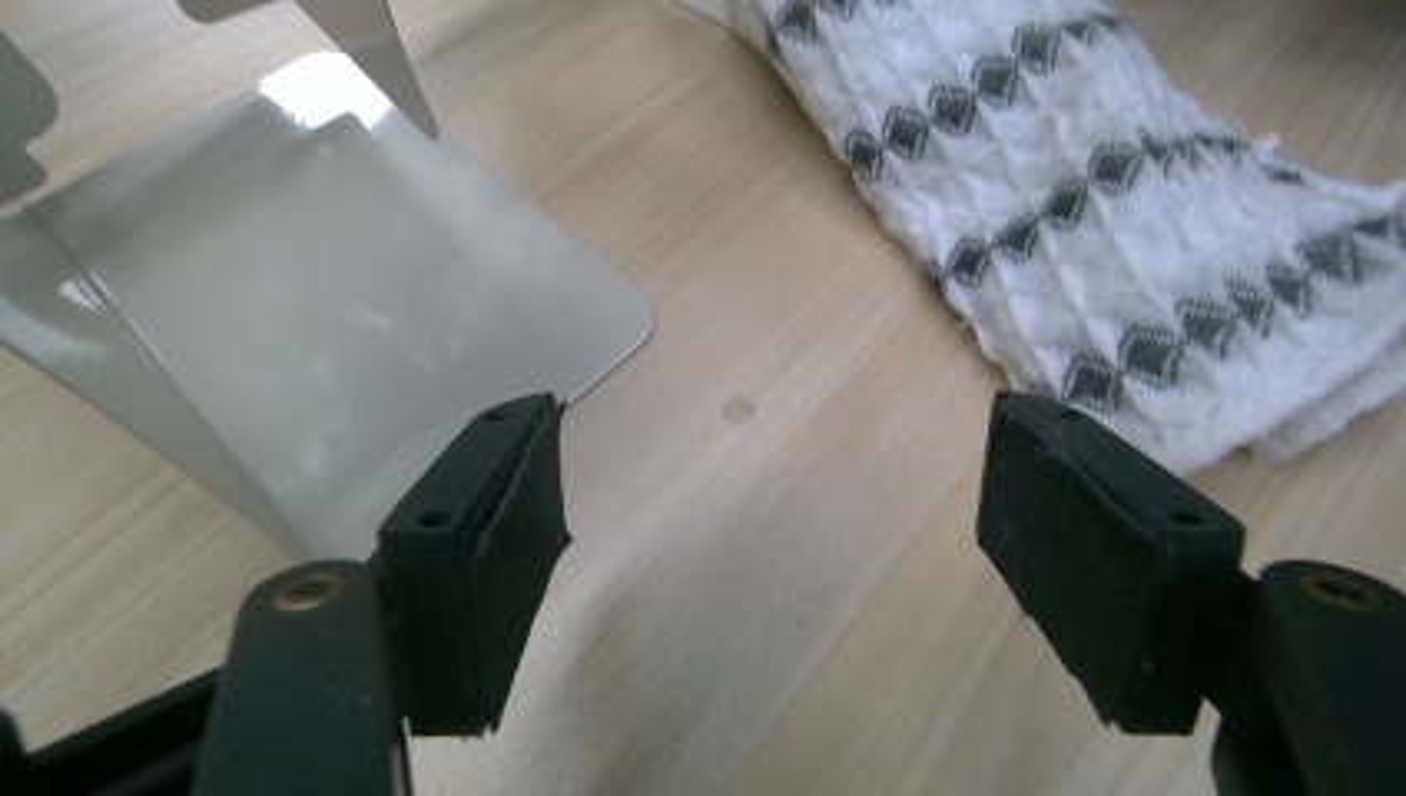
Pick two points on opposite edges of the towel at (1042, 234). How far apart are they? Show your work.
Actual size ≈ 7.6 cm
Opposite edges: (979, 339), (1150, 55)
Size in the image = √((1150 − 979)² + (339 − 55)²) = 332 px
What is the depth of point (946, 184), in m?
0.165
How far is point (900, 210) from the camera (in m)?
0.171
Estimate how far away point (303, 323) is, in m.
0.159
